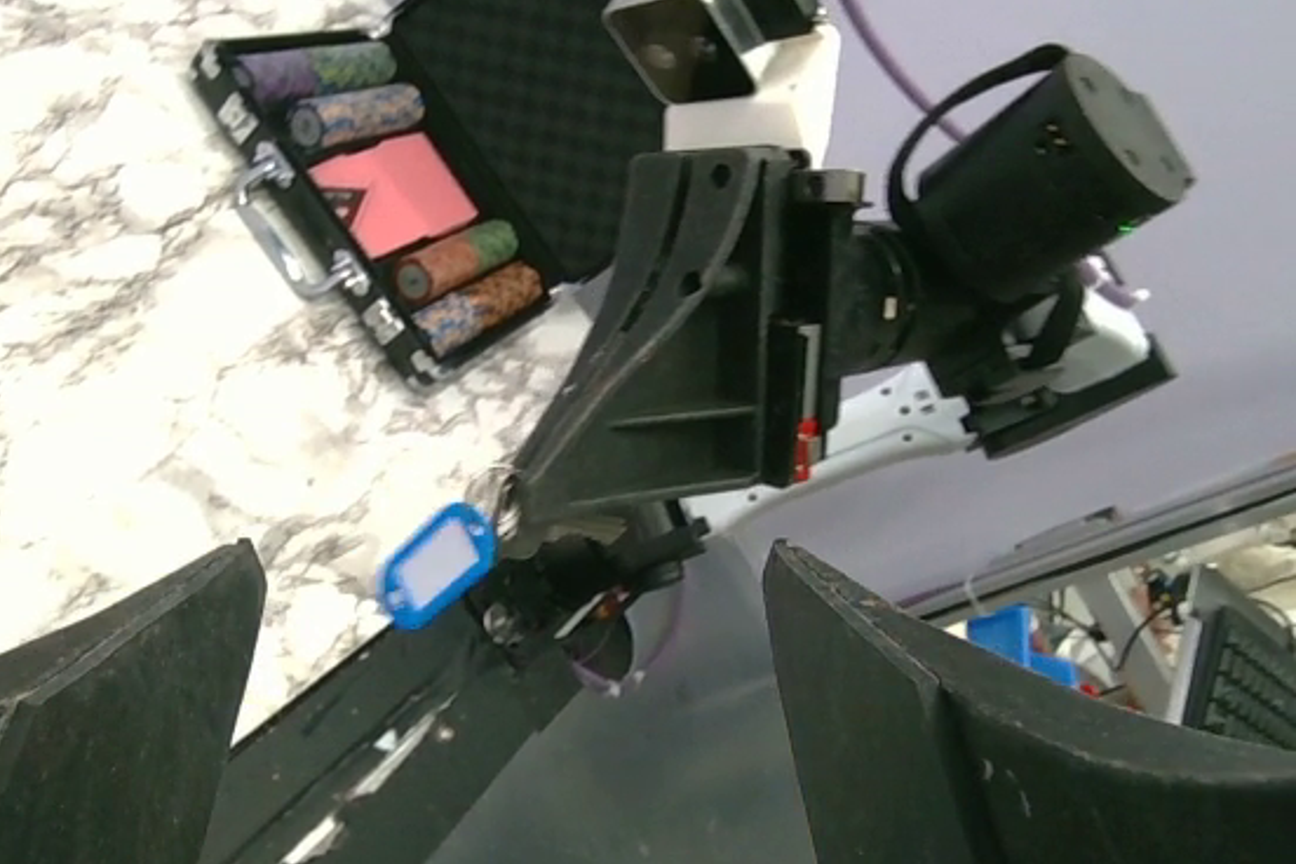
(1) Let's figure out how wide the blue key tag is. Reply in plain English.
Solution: About 2.0 centimetres.
